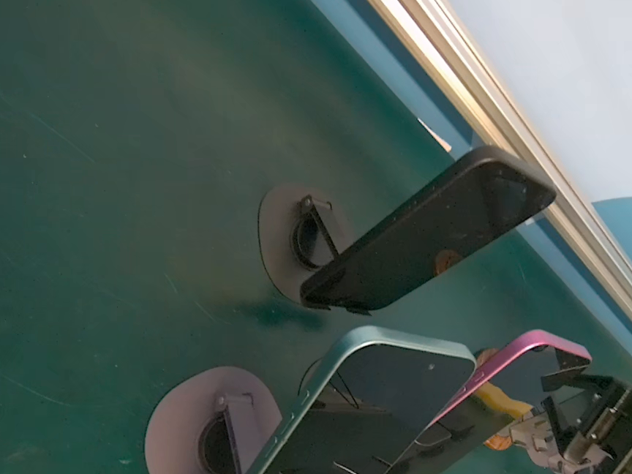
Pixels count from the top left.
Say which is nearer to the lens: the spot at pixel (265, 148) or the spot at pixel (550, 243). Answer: The spot at pixel (265, 148).
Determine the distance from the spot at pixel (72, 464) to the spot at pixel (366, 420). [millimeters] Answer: About 142 mm.
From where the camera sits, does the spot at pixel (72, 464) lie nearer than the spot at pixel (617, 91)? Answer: Yes.
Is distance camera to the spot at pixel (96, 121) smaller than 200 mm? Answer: No.
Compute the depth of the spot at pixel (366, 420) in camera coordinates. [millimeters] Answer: About 187 mm.
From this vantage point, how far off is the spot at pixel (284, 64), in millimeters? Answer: About 383 mm.
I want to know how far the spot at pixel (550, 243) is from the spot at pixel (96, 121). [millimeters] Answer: About 479 mm.
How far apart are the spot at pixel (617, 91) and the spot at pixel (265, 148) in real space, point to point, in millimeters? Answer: About 298 mm.
